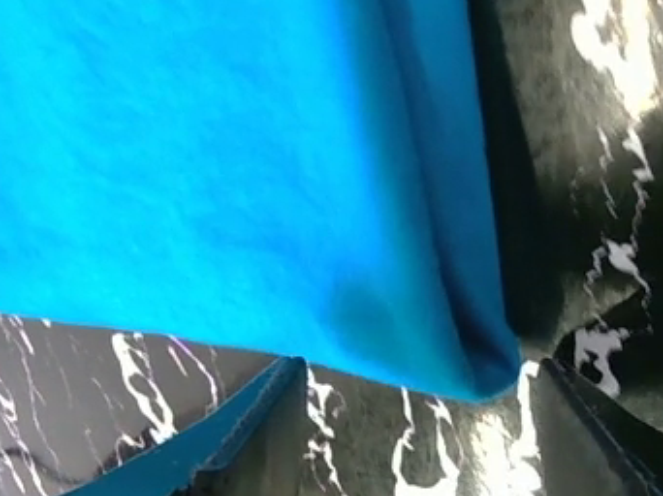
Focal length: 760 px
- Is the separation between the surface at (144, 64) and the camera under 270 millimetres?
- Yes.
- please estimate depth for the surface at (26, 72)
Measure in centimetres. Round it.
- 20 centimetres.
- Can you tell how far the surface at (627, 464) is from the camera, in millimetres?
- 86 millimetres.
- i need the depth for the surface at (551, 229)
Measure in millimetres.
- 134 millimetres.
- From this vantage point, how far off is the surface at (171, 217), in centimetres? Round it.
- 18 centimetres.
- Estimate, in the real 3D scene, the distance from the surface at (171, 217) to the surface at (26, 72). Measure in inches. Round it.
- 2 inches.
